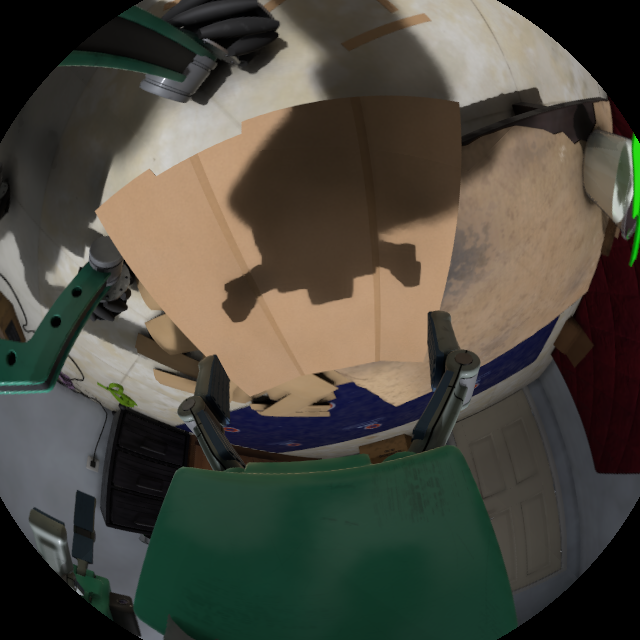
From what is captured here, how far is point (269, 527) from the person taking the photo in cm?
2.7

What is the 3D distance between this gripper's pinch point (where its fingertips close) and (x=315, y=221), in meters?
0.080

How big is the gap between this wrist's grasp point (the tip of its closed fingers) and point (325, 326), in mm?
78

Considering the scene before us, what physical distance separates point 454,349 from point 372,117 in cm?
12.4

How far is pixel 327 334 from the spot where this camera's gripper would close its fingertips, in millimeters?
86

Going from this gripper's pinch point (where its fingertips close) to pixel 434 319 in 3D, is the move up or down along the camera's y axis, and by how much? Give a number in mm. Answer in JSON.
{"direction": "up", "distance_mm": 18}

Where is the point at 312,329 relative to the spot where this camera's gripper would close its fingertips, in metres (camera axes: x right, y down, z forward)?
(-0.007, -0.009, 0.078)

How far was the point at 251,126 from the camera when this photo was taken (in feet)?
0.263

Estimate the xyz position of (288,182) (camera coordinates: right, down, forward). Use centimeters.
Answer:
(-1.8, -7.8, 10.8)

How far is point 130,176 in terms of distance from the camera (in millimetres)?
174

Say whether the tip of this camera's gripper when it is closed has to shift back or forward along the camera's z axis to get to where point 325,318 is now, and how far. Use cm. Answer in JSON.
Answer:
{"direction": "forward", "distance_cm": 6.9}

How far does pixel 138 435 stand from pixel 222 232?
1280mm

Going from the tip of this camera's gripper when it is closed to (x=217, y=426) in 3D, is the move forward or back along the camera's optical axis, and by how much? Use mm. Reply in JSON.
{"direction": "back", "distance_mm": 38}

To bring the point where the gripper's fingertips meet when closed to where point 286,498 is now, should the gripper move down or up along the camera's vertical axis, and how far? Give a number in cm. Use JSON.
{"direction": "down", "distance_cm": 1.7}

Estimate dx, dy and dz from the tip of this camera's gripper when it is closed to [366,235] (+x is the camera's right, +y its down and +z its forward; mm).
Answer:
(31, -75, 12)

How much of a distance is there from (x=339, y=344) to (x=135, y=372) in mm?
711

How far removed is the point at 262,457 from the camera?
57.03 inches

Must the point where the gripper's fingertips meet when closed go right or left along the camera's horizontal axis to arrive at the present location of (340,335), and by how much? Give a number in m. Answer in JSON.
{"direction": "right", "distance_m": 0.020}

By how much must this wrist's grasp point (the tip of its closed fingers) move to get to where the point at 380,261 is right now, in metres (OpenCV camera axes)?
(0.044, -0.061, 0.028)

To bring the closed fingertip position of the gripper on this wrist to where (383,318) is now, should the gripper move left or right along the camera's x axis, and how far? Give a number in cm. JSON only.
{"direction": "right", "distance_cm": 5.9}
